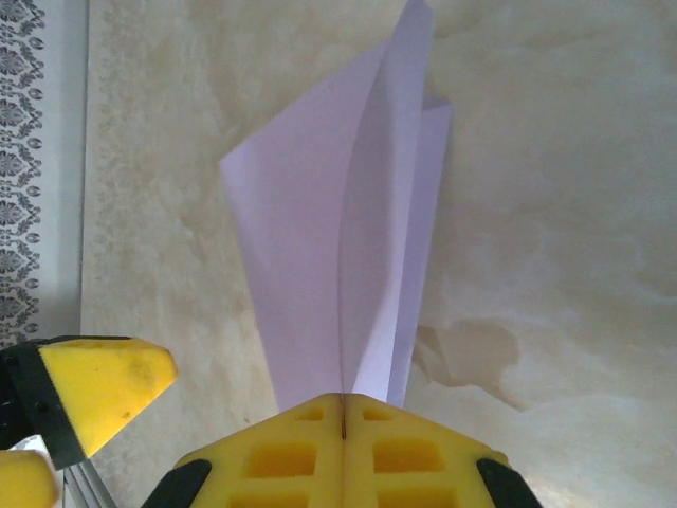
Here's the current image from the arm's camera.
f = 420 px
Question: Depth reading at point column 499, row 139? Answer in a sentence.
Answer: Point column 499, row 139 sits about 13.8 cm away.

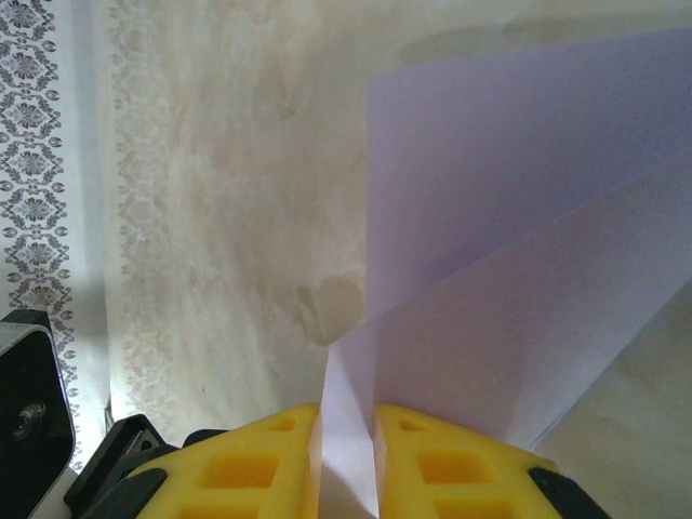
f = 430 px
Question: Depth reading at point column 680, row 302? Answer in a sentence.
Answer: Point column 680, row 302 sits about 6.8 cm away.

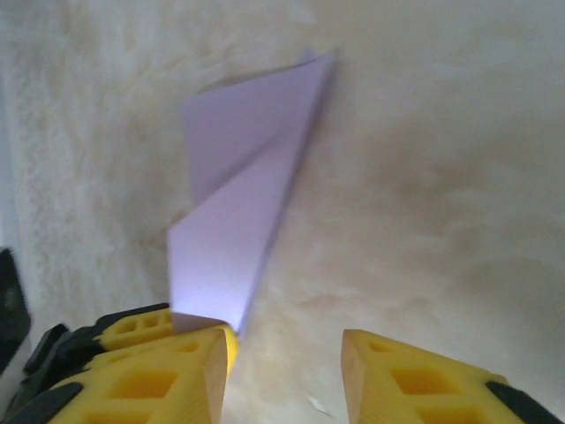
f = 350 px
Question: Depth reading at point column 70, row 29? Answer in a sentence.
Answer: Point column 70, row 29 sits about 33.2 cm away.

